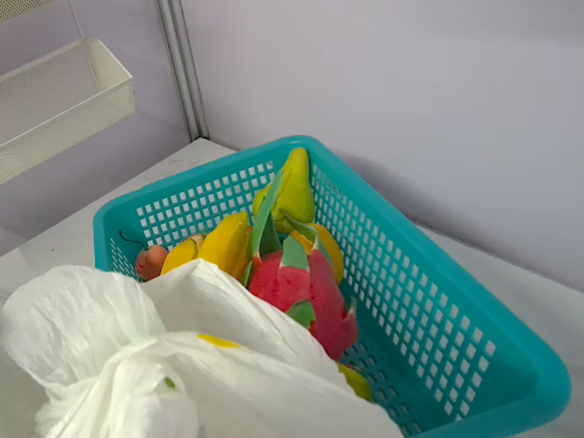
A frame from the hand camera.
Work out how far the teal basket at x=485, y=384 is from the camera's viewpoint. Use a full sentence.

The depth of the teal basket at x=485, y=384 is 34.2cm.

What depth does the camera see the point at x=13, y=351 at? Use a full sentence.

The estimated depth of the point at x=13, y=351 from the camera is 16.0cm.

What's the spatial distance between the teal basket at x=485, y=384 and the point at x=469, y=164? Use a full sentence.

A straight line from the teal basket at x=485, y=384 to the point at x=469, y=164 would be 23.5cm long.

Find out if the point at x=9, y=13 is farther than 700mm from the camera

no

